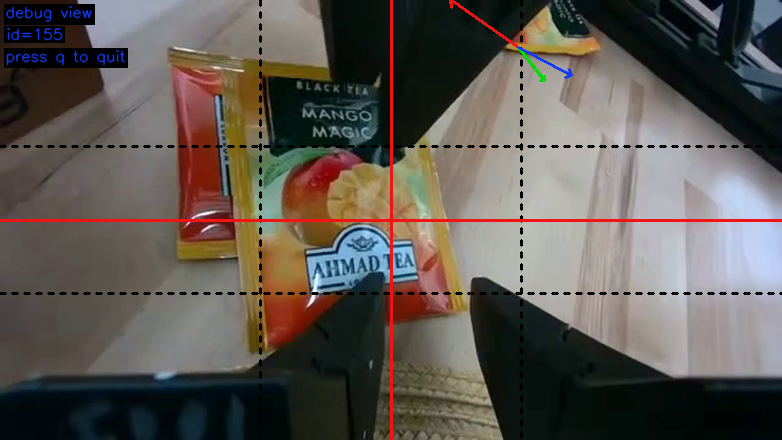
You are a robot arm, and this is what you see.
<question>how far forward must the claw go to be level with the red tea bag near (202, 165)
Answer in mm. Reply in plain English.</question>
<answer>The approach depth from the fingertips to the red tea bag near (202, 165) is about 8 mm.</answer>
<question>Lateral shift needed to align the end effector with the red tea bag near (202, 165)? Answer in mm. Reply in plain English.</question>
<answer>Measured sideways from the fingers, the position of the red tea bag near (202, 165) is 62 mm left.</answer>
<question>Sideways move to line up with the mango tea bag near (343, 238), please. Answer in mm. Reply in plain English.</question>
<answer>The left/right gap between the gripper fingers and the mango tea bag near (343, 238) measures 24 mm left.</answer>
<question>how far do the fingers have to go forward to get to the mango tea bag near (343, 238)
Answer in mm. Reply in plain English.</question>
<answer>The along-axis distance from the fingertips to the mango tea bag near (343, 238) works out to 7 mm.</answer>
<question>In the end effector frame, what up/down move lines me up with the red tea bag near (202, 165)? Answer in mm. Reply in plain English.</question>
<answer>According to the wrist camera, the red tea bag near (202, 165) sits relative to the claw's center line at 34 mm up.</answer>
